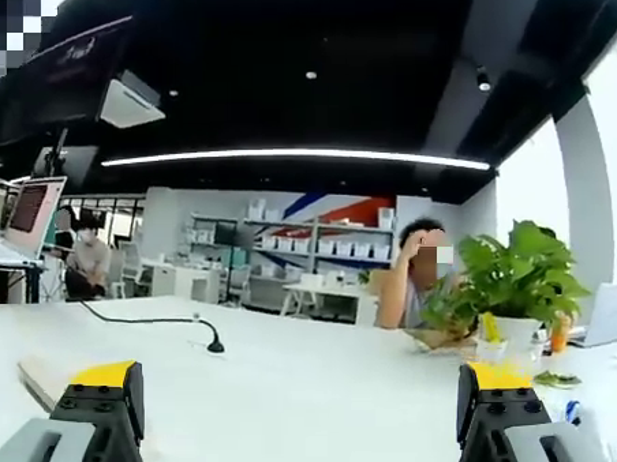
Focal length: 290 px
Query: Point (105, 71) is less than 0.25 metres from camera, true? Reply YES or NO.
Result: NO
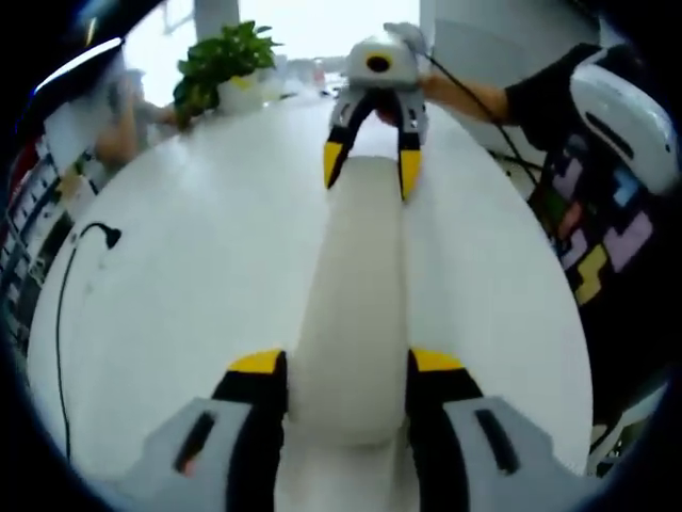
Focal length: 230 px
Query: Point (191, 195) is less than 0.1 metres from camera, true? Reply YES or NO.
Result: NO
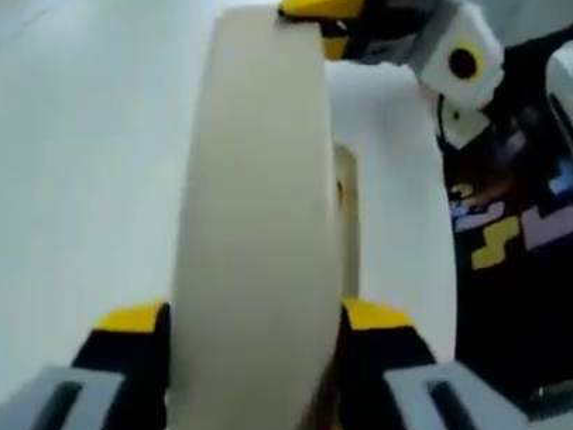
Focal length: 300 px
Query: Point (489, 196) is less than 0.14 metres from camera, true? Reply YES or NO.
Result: NO
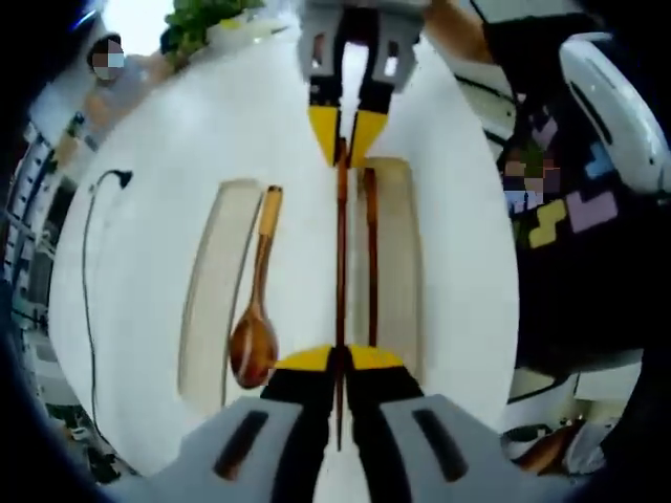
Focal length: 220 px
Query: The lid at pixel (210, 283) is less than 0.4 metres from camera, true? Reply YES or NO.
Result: YES
